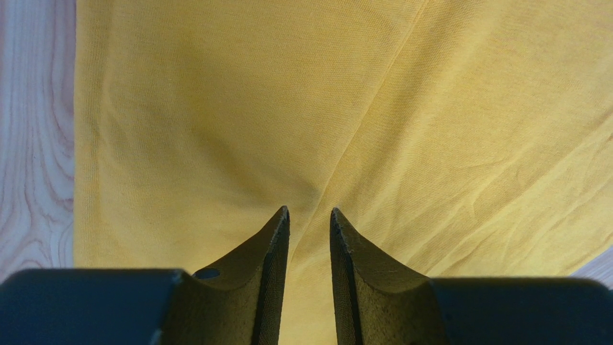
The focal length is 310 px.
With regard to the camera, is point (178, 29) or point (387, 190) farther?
point (387, 190)

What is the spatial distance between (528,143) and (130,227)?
0.210m

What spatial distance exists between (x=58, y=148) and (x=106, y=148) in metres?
0.023

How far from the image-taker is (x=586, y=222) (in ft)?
0.644

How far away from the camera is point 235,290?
0.159ft

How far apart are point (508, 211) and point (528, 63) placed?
8.9cm

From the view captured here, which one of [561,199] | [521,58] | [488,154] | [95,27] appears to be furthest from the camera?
[561,199]

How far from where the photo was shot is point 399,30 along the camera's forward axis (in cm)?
12.1

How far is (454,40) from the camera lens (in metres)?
0.125

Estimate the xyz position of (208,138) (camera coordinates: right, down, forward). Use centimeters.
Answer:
(-4.6, -1.7, 13.9)

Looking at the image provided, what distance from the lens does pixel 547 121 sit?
0.495 ft

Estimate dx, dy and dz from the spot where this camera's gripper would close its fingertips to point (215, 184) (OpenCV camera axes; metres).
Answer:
(-0.047, -0.015, 0.005)

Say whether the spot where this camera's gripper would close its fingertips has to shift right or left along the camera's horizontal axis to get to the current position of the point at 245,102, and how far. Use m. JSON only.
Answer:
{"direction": "left", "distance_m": 0.027}

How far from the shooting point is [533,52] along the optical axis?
0.131 metres

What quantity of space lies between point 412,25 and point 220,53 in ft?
0.247

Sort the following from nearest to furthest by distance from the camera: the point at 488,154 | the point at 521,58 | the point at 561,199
1. the point at 521,58
2. the point at 488,154
3. the point at 561,199

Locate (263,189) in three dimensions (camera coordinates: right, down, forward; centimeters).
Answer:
(-2.4, 0.7, 15.9)

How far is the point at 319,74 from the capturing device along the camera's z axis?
0.422 feet

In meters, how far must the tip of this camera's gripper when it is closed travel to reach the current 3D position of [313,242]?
0.041

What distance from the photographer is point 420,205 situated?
0.575 ft

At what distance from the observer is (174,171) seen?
0.481 feet

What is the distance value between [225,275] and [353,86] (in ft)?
0.308

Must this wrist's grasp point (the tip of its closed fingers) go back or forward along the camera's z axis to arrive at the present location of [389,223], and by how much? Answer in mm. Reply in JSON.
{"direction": "forward", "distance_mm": 32}

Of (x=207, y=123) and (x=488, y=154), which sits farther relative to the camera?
(x=488, y=154)

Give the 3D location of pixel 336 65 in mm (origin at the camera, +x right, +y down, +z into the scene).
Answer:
(11, -45, 127)

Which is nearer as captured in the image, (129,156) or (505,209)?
(129,156)

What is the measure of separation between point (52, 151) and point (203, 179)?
66 mm
